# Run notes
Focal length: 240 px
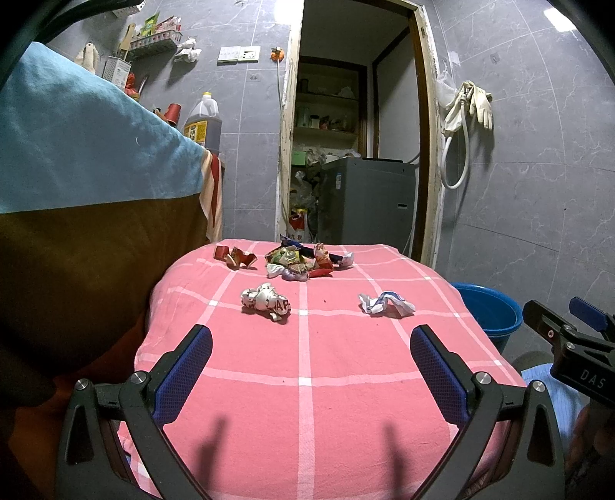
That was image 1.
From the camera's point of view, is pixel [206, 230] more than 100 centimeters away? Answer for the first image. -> No
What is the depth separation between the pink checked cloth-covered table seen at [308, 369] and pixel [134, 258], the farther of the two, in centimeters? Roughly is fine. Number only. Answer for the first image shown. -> 6
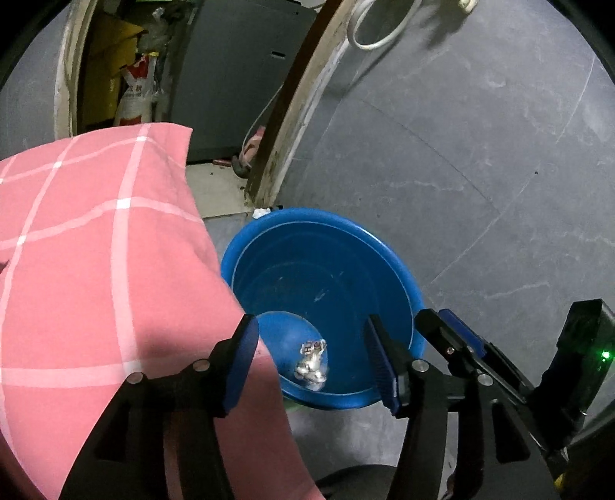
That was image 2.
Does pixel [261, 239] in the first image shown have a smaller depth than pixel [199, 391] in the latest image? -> No
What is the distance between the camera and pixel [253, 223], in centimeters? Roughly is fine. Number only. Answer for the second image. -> 29
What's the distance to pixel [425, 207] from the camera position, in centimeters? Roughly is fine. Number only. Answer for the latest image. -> 55
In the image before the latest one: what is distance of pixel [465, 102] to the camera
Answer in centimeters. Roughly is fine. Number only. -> 69
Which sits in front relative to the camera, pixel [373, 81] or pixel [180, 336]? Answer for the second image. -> pixel [180, 336]
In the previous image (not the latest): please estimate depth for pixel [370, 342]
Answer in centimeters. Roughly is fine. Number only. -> 22
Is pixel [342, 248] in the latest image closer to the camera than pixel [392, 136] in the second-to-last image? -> Yes
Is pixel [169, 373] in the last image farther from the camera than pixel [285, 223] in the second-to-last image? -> No
